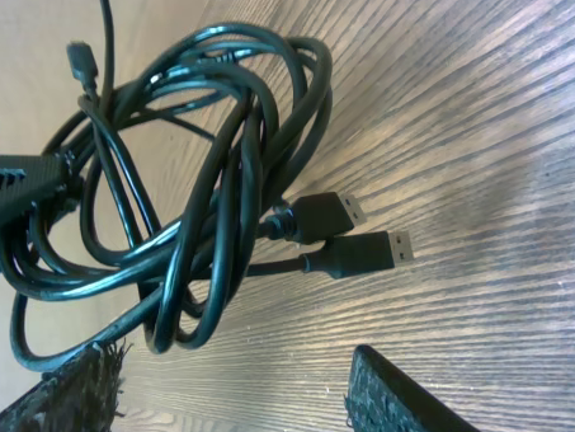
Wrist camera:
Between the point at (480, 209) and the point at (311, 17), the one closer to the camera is the point at (480, 209).
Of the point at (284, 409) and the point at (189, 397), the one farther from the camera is the point at (189, 397).
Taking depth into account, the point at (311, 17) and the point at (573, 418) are 240 mm apart.
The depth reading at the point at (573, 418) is 158 mm.
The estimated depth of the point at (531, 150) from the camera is 164 mm.
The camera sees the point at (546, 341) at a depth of 163 mm.
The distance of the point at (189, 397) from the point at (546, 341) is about 396 mm.
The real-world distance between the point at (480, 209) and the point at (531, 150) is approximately 29 mm.
